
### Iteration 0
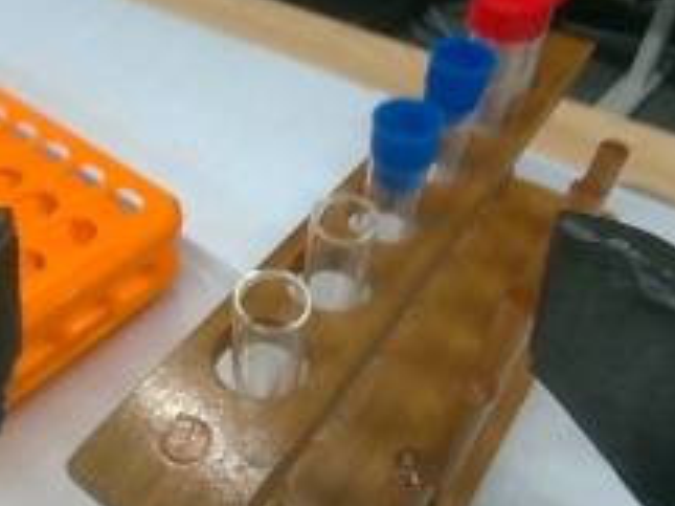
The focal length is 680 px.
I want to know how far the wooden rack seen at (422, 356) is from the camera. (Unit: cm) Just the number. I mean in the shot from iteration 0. 24.7
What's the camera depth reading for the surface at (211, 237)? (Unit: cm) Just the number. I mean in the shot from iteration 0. 29.9

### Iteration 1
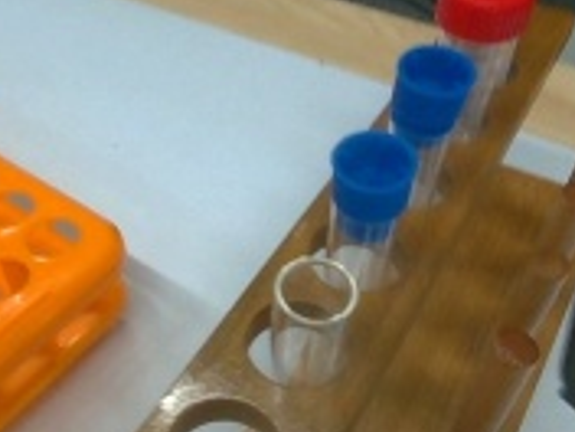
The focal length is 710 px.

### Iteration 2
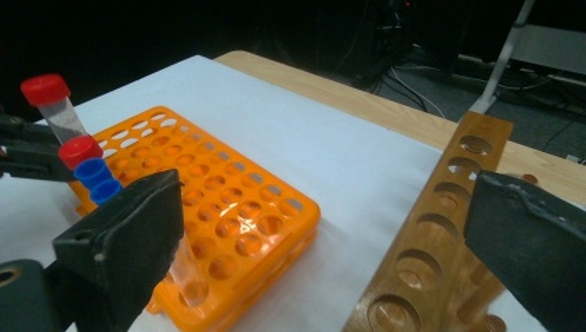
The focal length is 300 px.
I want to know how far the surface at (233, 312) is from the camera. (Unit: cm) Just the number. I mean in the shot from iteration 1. 15.8
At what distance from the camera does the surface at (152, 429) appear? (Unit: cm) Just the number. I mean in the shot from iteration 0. 13.6
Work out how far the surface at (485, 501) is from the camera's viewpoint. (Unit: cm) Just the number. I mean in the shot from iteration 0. 22.8
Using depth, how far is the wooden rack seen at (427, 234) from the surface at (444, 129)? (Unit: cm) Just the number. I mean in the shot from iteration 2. 28.7
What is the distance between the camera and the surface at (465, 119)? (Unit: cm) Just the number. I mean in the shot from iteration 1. 19.7
